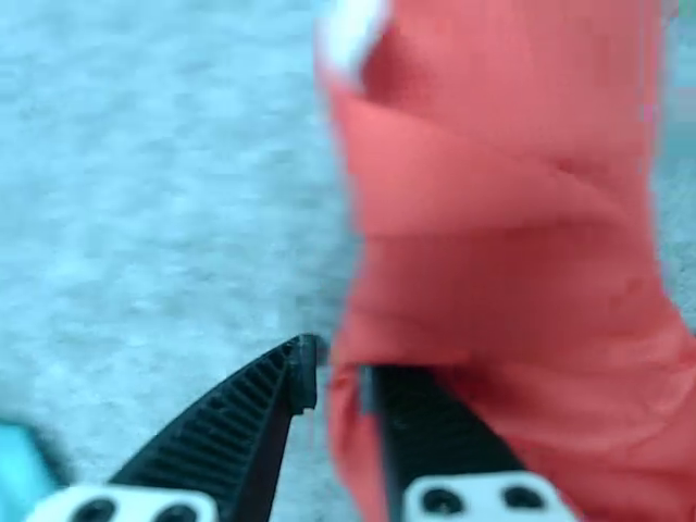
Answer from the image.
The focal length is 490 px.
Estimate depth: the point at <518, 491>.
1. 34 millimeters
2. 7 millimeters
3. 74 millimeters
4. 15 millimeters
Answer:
3. 74 millimeters
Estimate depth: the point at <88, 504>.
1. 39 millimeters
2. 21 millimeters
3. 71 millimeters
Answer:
3. 71 millimeters
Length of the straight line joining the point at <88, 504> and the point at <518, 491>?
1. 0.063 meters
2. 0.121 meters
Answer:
1. 0.063 meters
